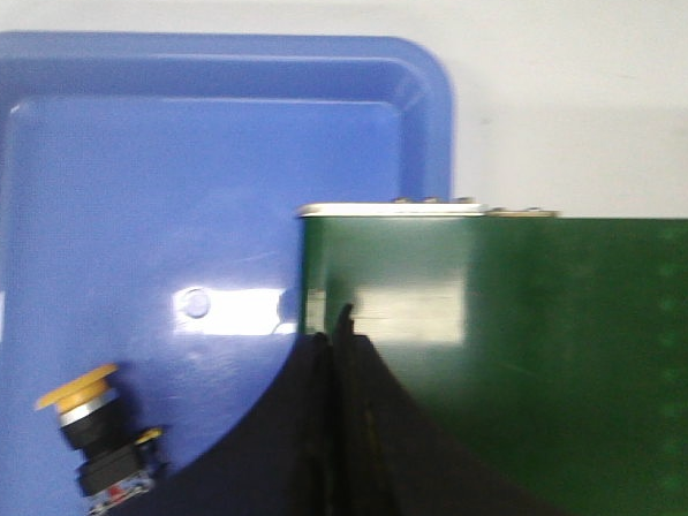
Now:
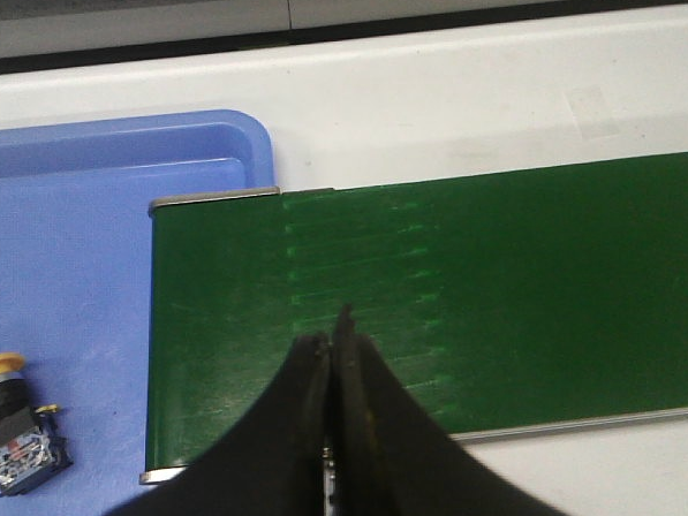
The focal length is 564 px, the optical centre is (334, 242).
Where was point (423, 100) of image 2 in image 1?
[654, 42]
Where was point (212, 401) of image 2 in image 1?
hidden
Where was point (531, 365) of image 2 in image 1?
out of view
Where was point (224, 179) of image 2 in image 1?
[372, 133]
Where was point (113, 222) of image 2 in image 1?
[222, 181]
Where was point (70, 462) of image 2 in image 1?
hidden
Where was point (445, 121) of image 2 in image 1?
[680, 80]
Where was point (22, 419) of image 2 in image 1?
[124, 460]
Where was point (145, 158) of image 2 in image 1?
[268, 90]
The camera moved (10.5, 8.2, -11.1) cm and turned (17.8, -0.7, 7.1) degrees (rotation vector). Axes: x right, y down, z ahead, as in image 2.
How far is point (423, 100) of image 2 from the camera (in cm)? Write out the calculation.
Same point in image 1: (654, 42)
Lens distortion: small
With the camera's turn undone = (654, 42) rotated by (-17.8, 0.7, -7.1) degrees = (626, 189)
Disparity in x = 626 - 423 = 203 px
Pixels from centre = 626 - 334 = 292 px
Depth = (focal length * move right - pixels from centre * move ahead) / disparity = (564 * 10.5 - 292 * (-11.1)) / 203 = (5922 - (-3241.2)) / 203 = 9163.2 / 203 = 45.1 cm
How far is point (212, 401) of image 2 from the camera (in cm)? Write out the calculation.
Same point in image 1: hidden, so can't triangulate
Depth ≈ 29.4 cm
